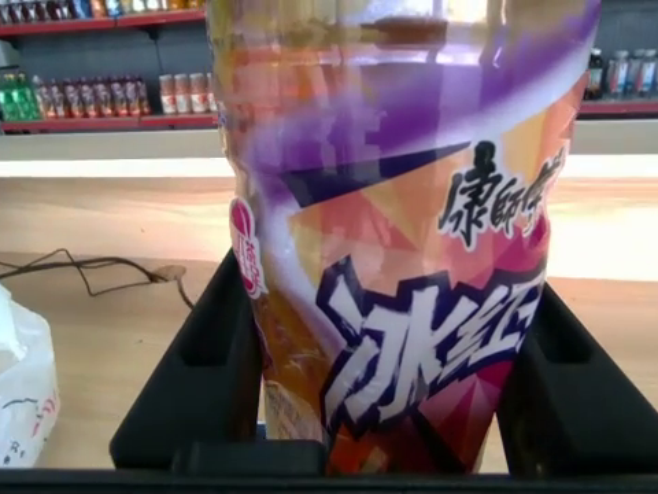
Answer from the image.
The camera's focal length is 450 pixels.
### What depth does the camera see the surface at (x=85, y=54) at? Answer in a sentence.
I'd say 2102 mm.

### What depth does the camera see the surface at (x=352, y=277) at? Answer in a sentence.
I'd say 70 mm.

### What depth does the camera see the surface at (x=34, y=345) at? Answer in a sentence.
I'd say 342 mm.

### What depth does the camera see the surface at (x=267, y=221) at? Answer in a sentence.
I'd say 72 mm.

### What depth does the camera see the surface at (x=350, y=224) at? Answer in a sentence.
I'd say 66 mm.

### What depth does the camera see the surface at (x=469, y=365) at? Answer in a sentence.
I'd say 78 mm.

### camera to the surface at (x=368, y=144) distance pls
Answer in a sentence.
It's roughly 61 mm from the lens.

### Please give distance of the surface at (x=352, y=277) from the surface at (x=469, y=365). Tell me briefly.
roughly 27 mm

